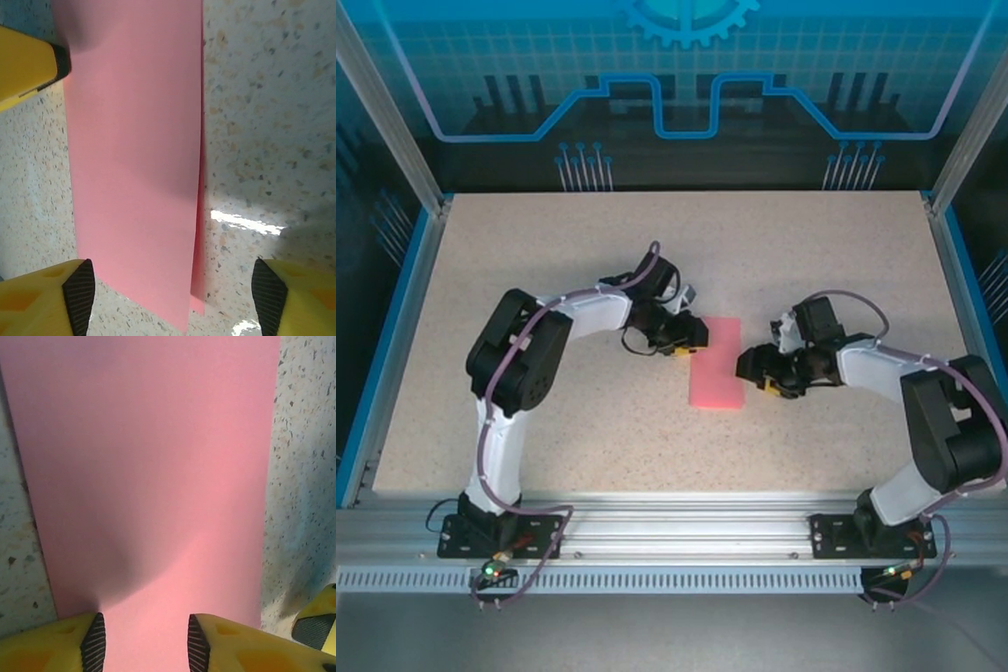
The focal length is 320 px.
In the end effector's frame, what is the left/right and up/down move toward the flat paper located at (141, 464)?
Answer:
0.1 inches left, then 1.8 inches up
how far is the flat paper located at (141, 464) in front of gripper along the direction its pointing
Answer:
0.6 inches
